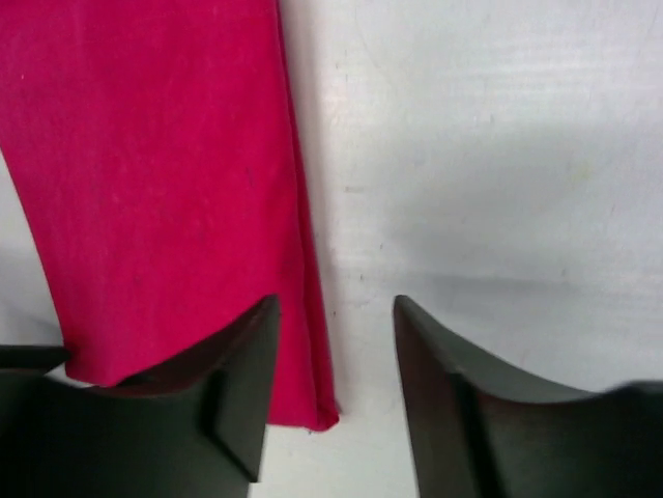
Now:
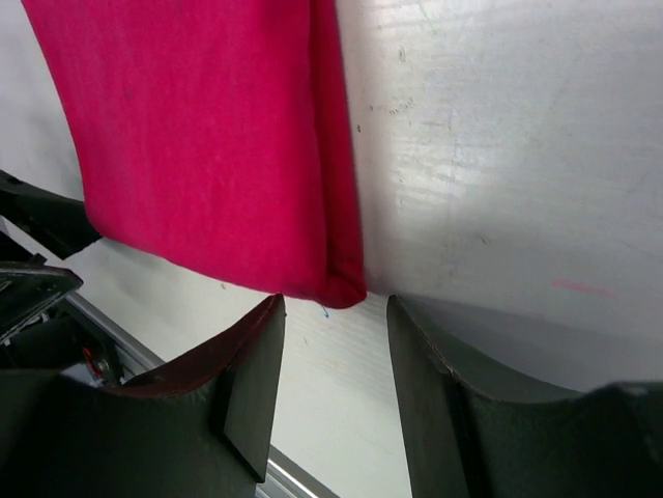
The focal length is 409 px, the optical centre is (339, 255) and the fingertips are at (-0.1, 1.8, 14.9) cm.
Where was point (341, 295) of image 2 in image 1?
[324, 423]
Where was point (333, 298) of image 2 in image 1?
[319, 425]
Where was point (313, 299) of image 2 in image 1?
[305, 428]
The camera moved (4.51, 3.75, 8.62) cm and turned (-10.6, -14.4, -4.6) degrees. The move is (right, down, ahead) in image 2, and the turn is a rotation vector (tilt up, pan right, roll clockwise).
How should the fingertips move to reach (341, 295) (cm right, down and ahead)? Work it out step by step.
In image 1: (324, 423)
Lens distortion: small
Without the rotation = (324, 423) rotated by (10.6, 14.4, 4.6) degrees = (416, 344)
Parallax in x = 416 - 341 = 75 px
Pixels from centre = 416 - 339 = 77 px
Depth = (focal length × move right - pixels from centre × move ahead) / parallax = (409 × 4.51 - 77 × 8.62) / 75 = (1844.59 - 663.74) / 75 = 1180.85 / 75 = 15.7 cm
Right of the camera = (x - centre x) × depth / focal length = (341 - 339) × 15.7 / 409 = 0.1 cm
Down from the camera = (y - centre y) × depth / focal length = (295 - 255) × 15.7 / 409 = 1.5 cm
Offset = (right, down, depth) - fingertips = (0.1, 1.5, 15.7) - (-0.1, 1.8, 14.9) = (0.2, -0.3, 0.8) cm
Would the fingertips close on that exact spot? maybe
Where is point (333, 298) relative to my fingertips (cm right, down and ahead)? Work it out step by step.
In image 1: (319, 425)
Lens distortion: small
Without the rotation = (319, 425) rotated by (10.6, 14.4, 4.6) degrees = (411, 345)
Parallax in x = 411 - 333 = 78 px
Pixels from centre = 411 - 339 = 72 px
Depth = (focal length × move right - pixels from centre × move ahead) / parallax = (409 × 4.51 - 72 × 8.62) / 78 = (1844.59 - 620.64) / 78 = 1223.95 / 78 = 15.7 cm
Right of the camera = (x - centre x) × depth / focal length = (333 - 339) × 15.7 / 409 = -0.2 cm
Down from the camera = (y - centre y) × depth / focal length = (298 - 255) × 15.7 / 409 = 1.7 cm
Offset = (right, down, depth) - fingertips = (-0.2, 1.7, 15.7) - (-0.1, 1.8, 14.9) = (-0.1, -0.1, 0.8) cm
Would the fingertips close on that exact spot? maybe
